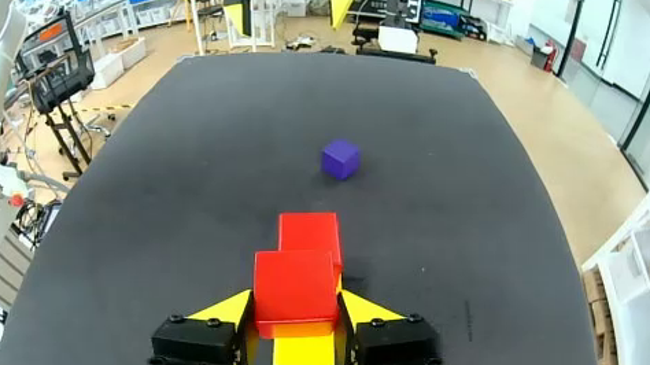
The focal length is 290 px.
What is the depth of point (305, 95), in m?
0.453
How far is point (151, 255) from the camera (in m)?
0.259
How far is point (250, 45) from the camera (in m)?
2.577
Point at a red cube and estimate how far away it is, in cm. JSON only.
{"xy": [295, 294], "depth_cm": 10.1}
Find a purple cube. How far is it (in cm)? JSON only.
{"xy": [342, 157], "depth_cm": 31.2}
